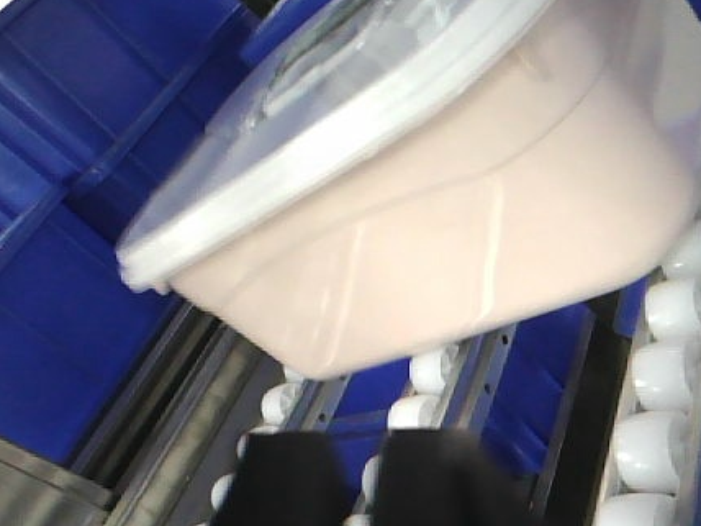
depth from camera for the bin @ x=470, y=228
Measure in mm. The bin @ x=470, y=228 lies at roughly 322 millimeters from the camera.
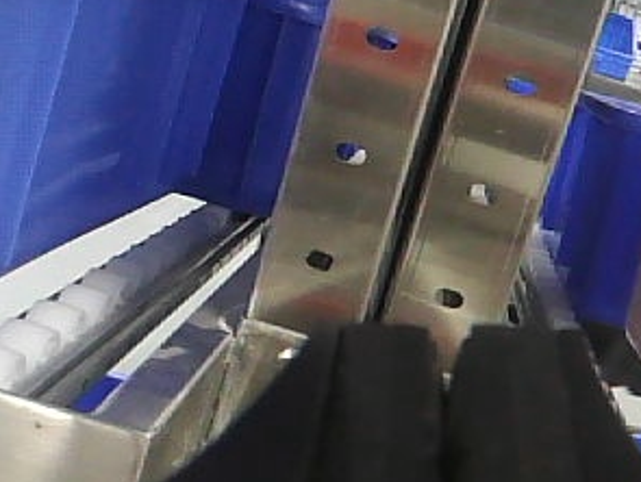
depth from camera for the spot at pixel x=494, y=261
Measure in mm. The spot at pixel x=494, y=261 lies at roughly 485 millimeters from the camera.
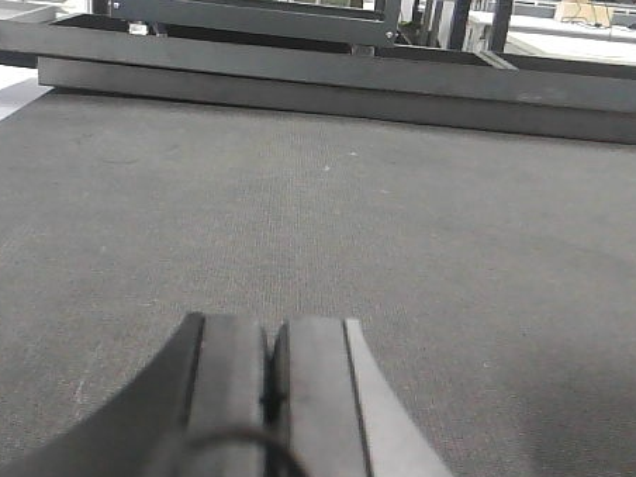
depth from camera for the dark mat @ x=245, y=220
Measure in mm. The dark mat @ x=245, y=220 lies at roughly 571 millimeters from the camera.
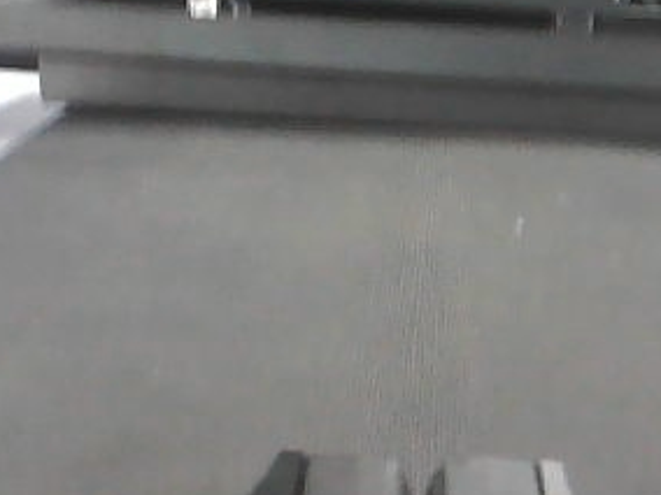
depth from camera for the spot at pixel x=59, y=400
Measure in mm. The spot at pixel x=59, y=400 lies at roughly 487 millimeters from the camera.
